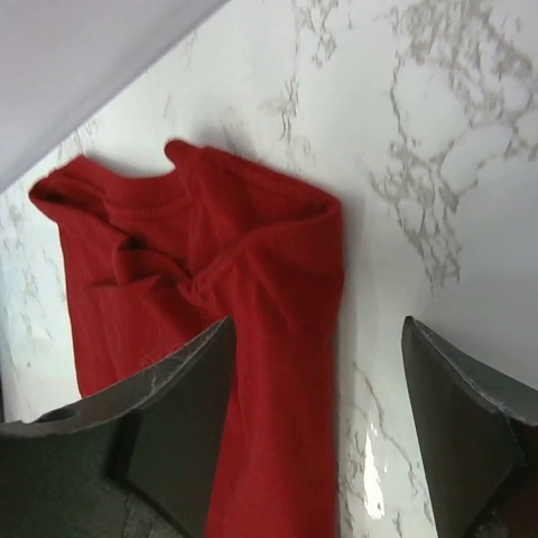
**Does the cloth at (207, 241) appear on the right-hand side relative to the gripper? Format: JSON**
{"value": false}

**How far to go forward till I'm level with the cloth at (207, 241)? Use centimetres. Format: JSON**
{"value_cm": 6.3}

